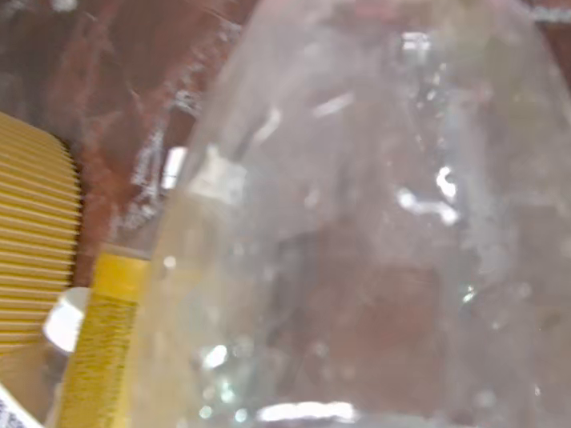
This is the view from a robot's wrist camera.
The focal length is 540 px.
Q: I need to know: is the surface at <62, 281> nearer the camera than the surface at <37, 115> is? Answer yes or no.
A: yes
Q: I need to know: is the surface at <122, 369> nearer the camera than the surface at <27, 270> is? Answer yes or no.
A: yes
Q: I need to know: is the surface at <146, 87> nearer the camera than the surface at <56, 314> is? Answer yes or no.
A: no
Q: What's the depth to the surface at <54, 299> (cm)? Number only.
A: 31.8
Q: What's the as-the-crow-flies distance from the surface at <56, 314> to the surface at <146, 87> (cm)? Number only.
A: 12.4
